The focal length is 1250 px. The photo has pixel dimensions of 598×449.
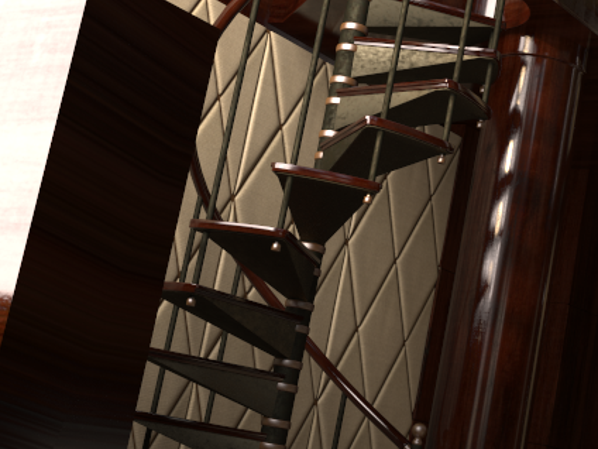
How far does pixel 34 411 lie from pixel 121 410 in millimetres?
182

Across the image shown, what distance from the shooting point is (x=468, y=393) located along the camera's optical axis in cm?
373

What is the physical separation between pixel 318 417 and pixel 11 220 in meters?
2.54

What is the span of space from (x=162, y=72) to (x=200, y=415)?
2007 mm

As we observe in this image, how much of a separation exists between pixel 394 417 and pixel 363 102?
1672 mm

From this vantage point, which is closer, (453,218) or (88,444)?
(88,444)

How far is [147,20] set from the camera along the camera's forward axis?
7.42 ft

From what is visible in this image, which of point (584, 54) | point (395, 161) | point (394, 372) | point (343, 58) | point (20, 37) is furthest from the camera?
point (394, 372)

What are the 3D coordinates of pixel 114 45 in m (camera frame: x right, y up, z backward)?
(-0.32, 0.31, -2.21)

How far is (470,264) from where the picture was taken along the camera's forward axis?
12.6 ft

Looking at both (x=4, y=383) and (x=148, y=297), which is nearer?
(x=4, y=383)

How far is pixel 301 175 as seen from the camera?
3199mm

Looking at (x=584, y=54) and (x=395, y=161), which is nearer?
(x=395, y=161)

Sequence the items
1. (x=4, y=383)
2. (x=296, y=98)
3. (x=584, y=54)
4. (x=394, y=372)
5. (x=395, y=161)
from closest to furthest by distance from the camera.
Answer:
(x=4, y=383) < (x=395, y=161) < (x=584, y=54) < (x=296, y=98) < (x=394, y=372)

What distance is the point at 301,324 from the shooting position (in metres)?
3.54

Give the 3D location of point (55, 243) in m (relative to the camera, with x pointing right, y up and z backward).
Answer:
(-0.40, -0.03, -2.13)

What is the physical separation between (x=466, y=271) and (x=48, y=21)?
1.95 metres

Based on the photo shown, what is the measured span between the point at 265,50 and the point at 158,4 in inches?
78.0

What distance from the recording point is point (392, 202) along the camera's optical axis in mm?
4771

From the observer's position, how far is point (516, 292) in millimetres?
3767

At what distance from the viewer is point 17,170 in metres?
2.16

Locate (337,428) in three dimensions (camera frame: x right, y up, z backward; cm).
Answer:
(12, -63, -390)

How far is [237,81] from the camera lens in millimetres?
3342
